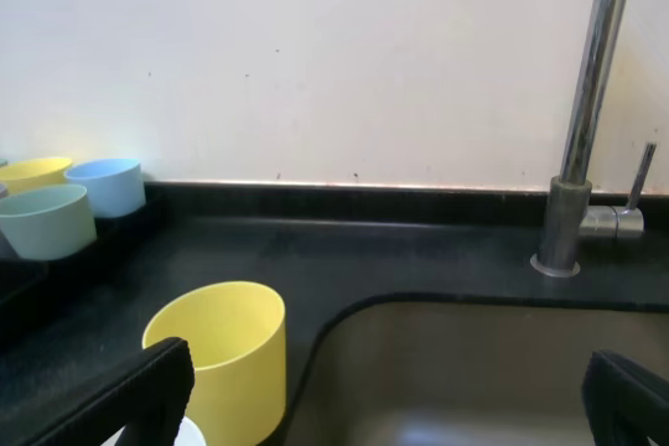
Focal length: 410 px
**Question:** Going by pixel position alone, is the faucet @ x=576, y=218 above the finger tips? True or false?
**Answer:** True.

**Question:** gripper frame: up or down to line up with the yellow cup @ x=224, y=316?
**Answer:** Shift down.

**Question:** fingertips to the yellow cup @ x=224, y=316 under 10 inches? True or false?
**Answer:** true

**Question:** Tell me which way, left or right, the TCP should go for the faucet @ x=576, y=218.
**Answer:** Right, that's it.

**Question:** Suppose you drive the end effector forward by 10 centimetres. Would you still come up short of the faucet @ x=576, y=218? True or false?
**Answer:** true

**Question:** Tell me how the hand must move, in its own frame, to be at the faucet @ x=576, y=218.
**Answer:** Shift 6.6 inches right, 3.9 inches down and 10.5 inches forward.

